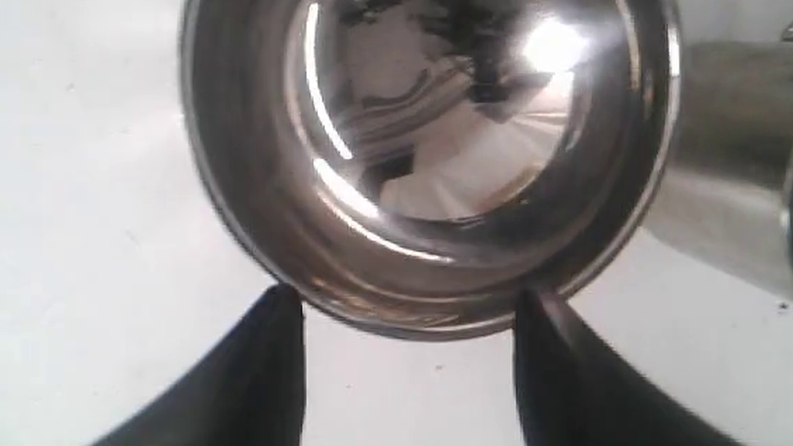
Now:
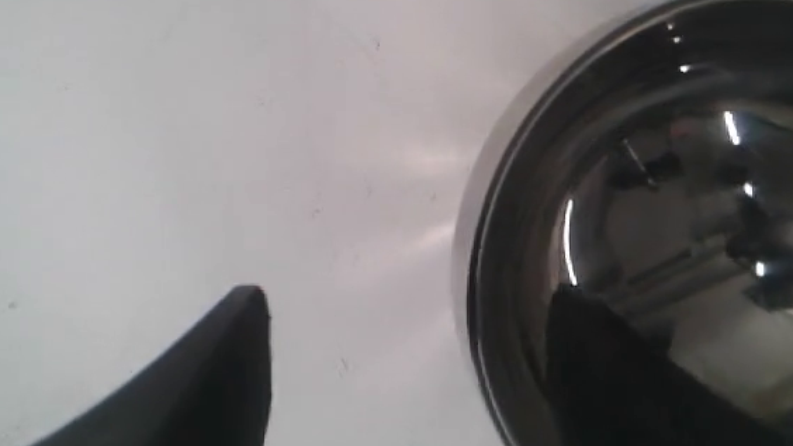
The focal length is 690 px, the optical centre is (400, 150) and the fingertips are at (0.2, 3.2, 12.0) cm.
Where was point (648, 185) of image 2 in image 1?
[366, 18]
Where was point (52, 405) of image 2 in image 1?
out of view
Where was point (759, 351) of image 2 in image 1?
[493, 157]
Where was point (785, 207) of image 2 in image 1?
[493, 22]
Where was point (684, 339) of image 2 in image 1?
[429, 157]
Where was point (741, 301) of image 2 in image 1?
[476, 117]
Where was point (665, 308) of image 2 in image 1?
[411, 132]
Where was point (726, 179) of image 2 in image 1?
[440, 2]
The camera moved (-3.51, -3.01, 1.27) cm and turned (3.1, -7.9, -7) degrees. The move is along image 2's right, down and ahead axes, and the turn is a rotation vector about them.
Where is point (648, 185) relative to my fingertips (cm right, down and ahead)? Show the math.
Match in image 1: (366, 18)
Lens distortion: small
Corrected for the turn = (366, 18) rotated by (-3.1, 7.9, 7) degrees = (475, 58)
Disparity in x = 475 − 648 = -173 px
Pixels from centre = 475 − 400 = 75 px
Depth = (focal length × move right − pixels from centre × move ahead) ÷ disparity = (690 × (-3.51) − 75 × 1.27) ÷ (-173) = (-2421.9 − 95.25) ÷ (-173) = -2517.15 ÷ (-173) = 14.6 cm
Right of the camera = (x − centre x) × depth ÷ focal length = (648 − 400) × 14.6 ÷ 690 = 5.2 cm
Down from the camera = (y − centre y) × depth ÷ focal length = (185 − 150) × 14.6 ÷ 690 = 0.7 cm
From the fingertips = (right, down, depth) − fingertips = (5.2, 0.7, 14.6) − (0.2, 3.2, 12.0) = (5.0, -2.5, 2.6) cm
Between the fingers? no
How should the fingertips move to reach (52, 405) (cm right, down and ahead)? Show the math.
Match in image 1: out of view, so can't triangulate
Estimated depth ≈ 18.4 cm
Right of the camera ≈ -9.1 cm
Down from the camera ≈ 6.7 cm
From the fingertips = (right, down, depth) − fingertips = (-9.1, 6.7, 18.4) − (0.2, 3.2, 12.0) = (-9.3, 3.5, 6.4) cm
Between the fingers? no
